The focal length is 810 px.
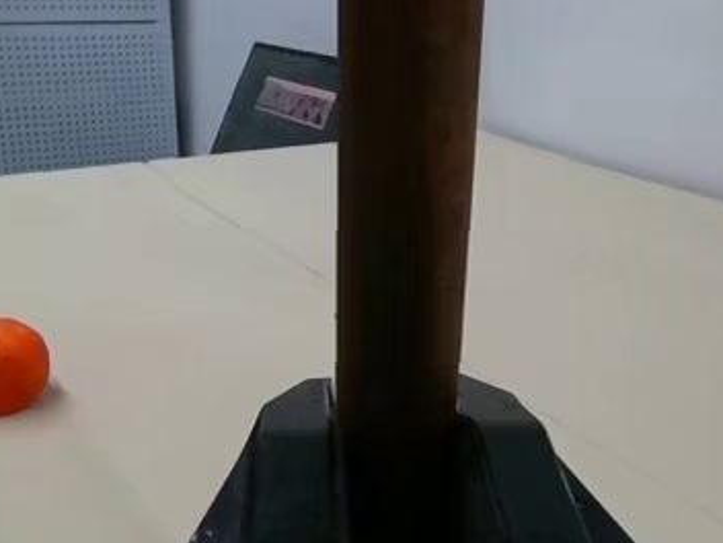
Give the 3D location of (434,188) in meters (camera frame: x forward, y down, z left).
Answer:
(0.072, -0.007, -0.006)

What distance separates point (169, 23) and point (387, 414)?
4.578 feet

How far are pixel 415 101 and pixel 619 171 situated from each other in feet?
2.343

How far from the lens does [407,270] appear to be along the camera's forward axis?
0.243ft

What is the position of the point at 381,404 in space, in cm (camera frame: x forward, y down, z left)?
(7.7, 1.3, -0.2)

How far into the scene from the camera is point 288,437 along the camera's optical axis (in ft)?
0.252

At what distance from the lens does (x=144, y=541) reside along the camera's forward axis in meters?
0.247

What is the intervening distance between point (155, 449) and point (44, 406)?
6.0cm

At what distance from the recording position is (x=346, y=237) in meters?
0.076

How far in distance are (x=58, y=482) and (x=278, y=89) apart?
0.842 metres

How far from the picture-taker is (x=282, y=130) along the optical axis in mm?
1028

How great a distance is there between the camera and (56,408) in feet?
1.058

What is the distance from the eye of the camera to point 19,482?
0.900 feet

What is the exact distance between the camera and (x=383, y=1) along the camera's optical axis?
0.224ft

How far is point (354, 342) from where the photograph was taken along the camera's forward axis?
0.252 feet

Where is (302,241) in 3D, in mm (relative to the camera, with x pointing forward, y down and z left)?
(535, -19, 39)
